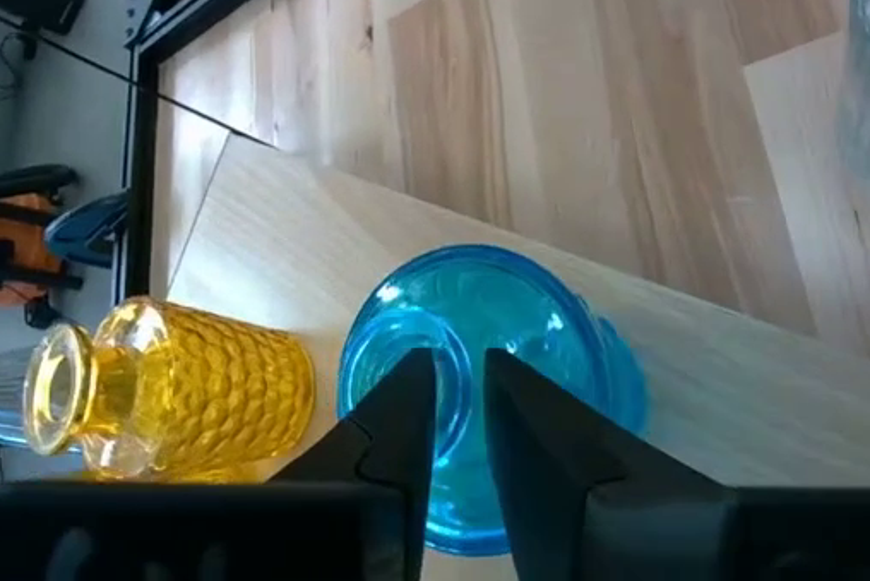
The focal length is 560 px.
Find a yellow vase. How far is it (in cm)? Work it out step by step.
Position in the image: (177, 395)
Endpoints: (26, 386), (314, 393)
Apparent span = √((314 − 26)² + (393 − 386)²) = 288 px
True span ≈ 10.8 cm
Distance = focal length × true span ÷ apparent span = 560 × 10.8 ÷ 288 = 21.0 cm
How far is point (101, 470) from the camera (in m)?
0.195
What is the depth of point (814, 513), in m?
0.036
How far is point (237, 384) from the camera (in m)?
0.215
